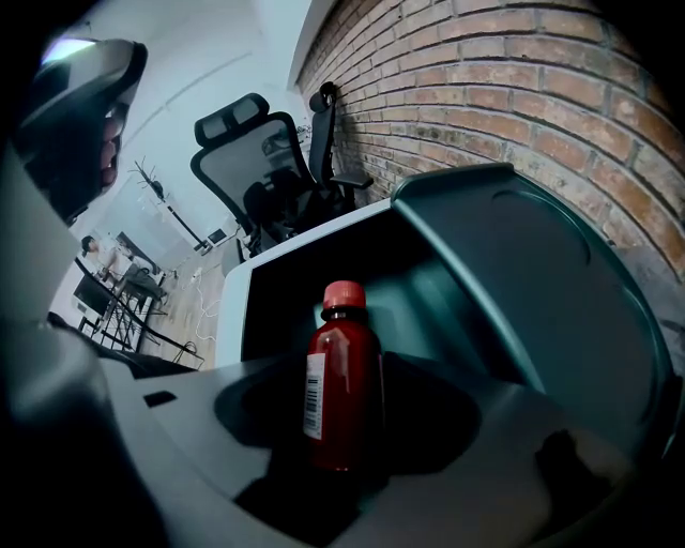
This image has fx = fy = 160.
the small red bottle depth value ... 60 millimetres
